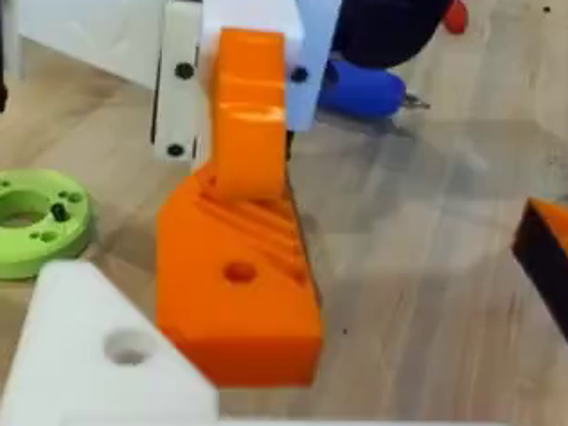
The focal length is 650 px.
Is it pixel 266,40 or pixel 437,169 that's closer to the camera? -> Pixel 266,40
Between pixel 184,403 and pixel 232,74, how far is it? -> 9.9 centimetres
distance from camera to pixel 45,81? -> 55.6 centimetres
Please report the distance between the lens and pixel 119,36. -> 28.5 centimetres
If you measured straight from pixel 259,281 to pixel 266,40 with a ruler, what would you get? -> 8.0 centimetres
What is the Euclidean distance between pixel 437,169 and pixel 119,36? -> 29.9 centimetres
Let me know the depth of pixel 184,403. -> 12.8 centimetres
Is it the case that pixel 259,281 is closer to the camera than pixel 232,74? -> Yes
